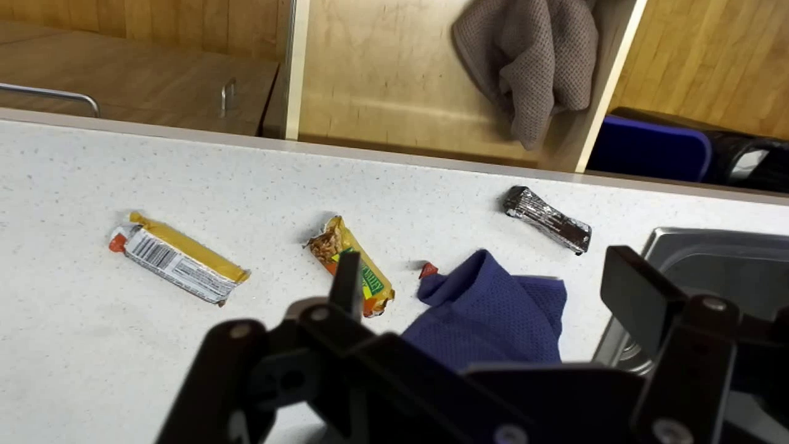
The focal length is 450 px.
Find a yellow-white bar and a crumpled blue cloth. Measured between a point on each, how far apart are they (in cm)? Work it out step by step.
Yellow-white bar: at (179, 259), depth ≈ 42.1 cm
Crumpled blue cloth: at (500, 308), depth ≈ 50.1 cm
Offset across the image ≈ 32.4 cm
Depth offset = 50.1 - 42.1 = 8.0 cm
Total distance = sqrt(offset across the image^2 + depth offset^2) = sqrt(32.4^2 + 8.0^2) = 33.4 cm
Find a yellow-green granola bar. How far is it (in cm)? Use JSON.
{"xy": [373, 278], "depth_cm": 47.2}
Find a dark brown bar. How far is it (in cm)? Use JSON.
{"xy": [547, 219], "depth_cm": 47.8}
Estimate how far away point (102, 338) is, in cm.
47.2
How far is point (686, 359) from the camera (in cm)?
8.5
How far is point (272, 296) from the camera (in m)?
0.489
